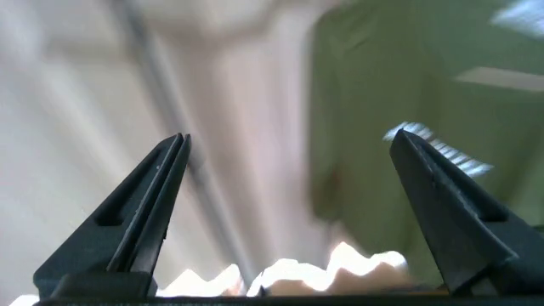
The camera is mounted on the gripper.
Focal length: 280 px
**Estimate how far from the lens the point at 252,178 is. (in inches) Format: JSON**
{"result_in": 31.5}

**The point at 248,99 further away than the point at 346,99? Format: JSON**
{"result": true}

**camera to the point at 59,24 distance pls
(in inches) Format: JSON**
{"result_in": 18.0}

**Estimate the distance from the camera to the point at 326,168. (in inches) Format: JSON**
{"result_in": 24.9}

